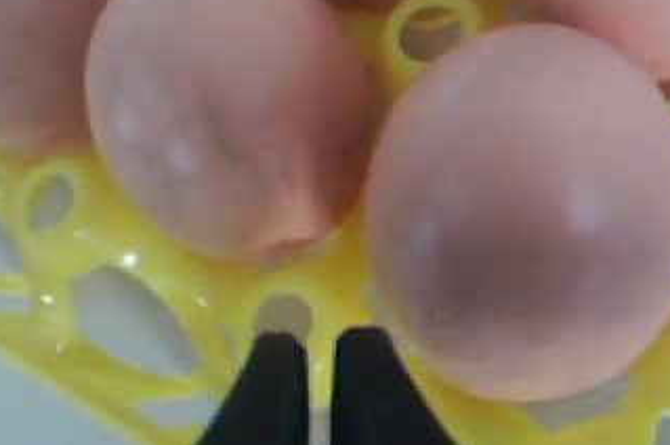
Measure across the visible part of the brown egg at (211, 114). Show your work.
True size ≈ 4.1 cm
Edges: (111, 171), (347, 37)
Size in pixels = √((347 − 111)² + (171 − 37)²) = 271 px
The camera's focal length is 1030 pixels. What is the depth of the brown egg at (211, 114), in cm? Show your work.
Depth = focal length × true size ÷ size in pixels = 1030 × 4.1 ÷ 271 = 15.6 cm
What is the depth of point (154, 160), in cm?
15.1
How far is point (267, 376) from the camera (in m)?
0.10
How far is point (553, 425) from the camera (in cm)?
14.7
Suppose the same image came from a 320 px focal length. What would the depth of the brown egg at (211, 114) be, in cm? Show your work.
Depth = focal length × true size ÷ size in pixels = 320 × 4.1 ÷ 271 = 4.8 cm
